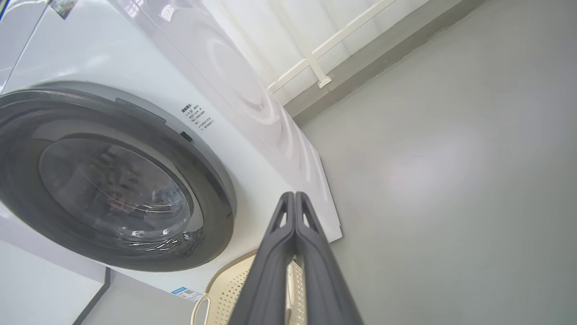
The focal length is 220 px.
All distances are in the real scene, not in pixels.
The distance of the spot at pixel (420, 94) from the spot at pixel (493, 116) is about twenty-six centimetres.
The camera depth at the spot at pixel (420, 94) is seventy-five centimetres.
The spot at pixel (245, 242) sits fifty-five centimetres from the camera.
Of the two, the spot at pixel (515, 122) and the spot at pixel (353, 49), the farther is the spot at pixel (353, 49).
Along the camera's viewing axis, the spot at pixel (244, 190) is forty-four centimetres out.
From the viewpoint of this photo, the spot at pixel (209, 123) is thirty-six centimetres away.
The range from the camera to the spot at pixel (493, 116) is fifty-two centimetres.
